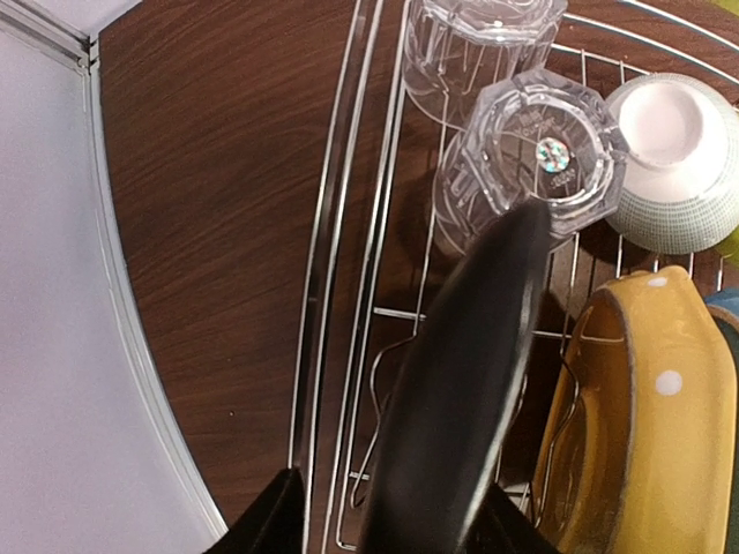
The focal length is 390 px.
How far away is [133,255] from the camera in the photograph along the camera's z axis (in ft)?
0.89

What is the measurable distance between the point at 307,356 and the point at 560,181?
192mm

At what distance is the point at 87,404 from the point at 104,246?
0.14 meters

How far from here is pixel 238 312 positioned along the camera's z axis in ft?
0.86

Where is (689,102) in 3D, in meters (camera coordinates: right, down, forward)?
(0.151, -0.091, 0.132)

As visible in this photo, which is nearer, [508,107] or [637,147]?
[508,107]

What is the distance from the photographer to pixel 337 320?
25.5cm

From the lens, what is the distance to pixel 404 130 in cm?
24.5

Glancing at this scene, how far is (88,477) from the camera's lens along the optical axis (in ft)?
0.71

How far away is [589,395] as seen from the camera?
0.14 meters

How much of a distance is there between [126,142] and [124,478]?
0.28 meters

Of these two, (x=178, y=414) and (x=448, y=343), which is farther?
(x=178, y=414)

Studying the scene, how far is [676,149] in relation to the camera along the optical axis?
0.460ft

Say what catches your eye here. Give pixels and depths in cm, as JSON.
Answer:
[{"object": "rack", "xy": [335, 289], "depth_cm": 25.4}]

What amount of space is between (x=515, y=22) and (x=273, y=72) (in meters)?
0.19

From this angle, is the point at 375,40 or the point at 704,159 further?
the point at 375,40

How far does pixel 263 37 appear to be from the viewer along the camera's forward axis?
0.26 meters

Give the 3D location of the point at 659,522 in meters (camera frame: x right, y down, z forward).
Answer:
(0.064, 0.053, 0.062)
